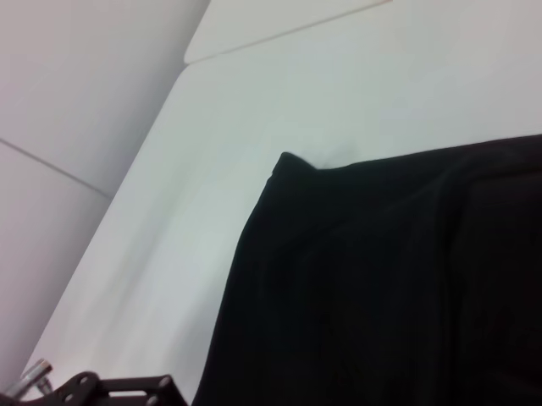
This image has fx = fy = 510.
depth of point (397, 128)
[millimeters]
In this image, the depth of point (397, 128) is roughly 357 mm.
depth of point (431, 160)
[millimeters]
In this image, the depth of point (431, 160) is roughly 320 mm.
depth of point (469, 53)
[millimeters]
In this image, the depth of point (469, 53) is roughly 341 mm.
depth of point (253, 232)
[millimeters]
In this image, the depth of point (253, 232) is roughly 394 mm.
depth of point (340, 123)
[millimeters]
In this image, the depth of point (340, 123) is roughly 407 mm.
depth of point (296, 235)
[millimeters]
In this image, the depth of point (296, 235) is roughly 358 mm.
